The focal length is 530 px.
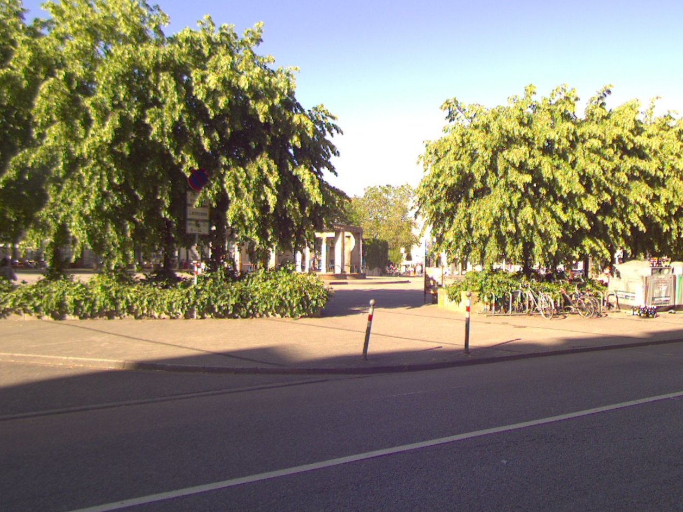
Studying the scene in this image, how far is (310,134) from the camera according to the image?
50.4 feet

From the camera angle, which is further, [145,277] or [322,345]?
[145,277]

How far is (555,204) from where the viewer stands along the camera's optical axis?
1552cm

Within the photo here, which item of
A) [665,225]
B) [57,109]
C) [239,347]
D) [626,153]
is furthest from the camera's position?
[665,225]

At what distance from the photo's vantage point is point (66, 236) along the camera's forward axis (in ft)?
44.2

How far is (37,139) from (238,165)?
439 cm

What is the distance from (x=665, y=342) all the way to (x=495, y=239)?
6.09 m

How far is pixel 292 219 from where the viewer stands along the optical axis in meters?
14.2

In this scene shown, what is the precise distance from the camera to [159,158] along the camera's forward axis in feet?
43.3

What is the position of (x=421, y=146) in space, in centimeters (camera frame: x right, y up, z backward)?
(259, 336, -1689)

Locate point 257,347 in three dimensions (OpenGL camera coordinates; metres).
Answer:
(-1.41, -1.51, -9.39)

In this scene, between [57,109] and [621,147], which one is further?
[621,147]

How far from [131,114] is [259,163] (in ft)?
10.2

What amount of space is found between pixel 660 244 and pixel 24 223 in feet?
64.6

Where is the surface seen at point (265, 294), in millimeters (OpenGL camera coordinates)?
(-1914, -963, -14082)

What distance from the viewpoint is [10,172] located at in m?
12.5

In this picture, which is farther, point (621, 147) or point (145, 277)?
point (621, 147)

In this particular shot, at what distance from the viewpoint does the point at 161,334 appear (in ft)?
35.3

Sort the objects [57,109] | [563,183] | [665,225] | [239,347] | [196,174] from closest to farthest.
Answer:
[239,347] < [57,109] < [196,174] < [563,183] < [665,225]

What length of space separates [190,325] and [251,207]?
3.15 m

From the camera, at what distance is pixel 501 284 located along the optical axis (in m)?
15.4

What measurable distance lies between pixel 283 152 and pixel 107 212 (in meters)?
4.43

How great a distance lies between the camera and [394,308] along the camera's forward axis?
15.8 m
